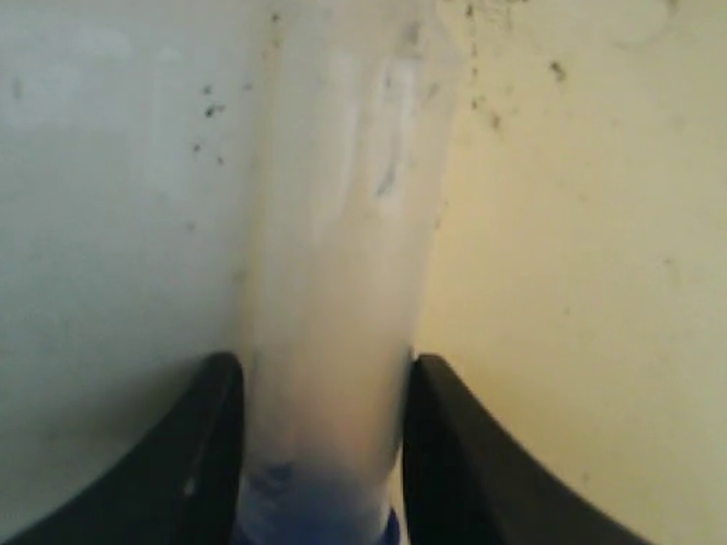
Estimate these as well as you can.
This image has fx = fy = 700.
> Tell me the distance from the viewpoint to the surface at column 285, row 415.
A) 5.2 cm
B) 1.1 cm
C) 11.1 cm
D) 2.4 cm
C
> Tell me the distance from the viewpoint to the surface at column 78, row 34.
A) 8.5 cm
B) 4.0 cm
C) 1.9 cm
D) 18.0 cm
A
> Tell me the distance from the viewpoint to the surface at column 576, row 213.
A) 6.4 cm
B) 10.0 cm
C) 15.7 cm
B
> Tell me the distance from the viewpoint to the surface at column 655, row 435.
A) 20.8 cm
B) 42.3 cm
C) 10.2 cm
C
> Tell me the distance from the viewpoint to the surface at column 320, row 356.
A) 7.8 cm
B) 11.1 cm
B
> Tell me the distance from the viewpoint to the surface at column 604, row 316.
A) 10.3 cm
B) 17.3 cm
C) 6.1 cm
A
